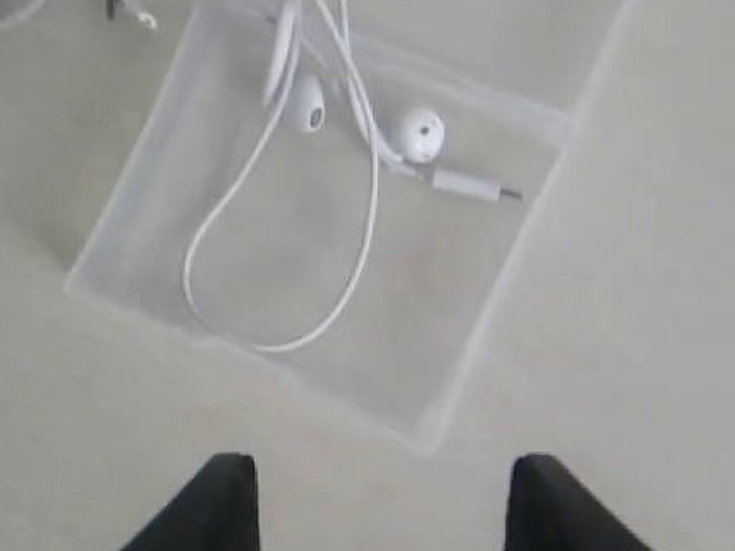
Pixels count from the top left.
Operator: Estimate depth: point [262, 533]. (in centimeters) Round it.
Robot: 23
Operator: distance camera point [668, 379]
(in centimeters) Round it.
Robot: 22
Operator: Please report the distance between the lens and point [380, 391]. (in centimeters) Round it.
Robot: 23
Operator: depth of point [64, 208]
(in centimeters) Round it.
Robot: 25
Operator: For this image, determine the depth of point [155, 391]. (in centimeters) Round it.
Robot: 24
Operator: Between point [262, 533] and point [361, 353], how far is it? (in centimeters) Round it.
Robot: 6
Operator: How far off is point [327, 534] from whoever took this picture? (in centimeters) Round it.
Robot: 23
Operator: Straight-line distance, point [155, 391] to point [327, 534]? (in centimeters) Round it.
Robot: 6
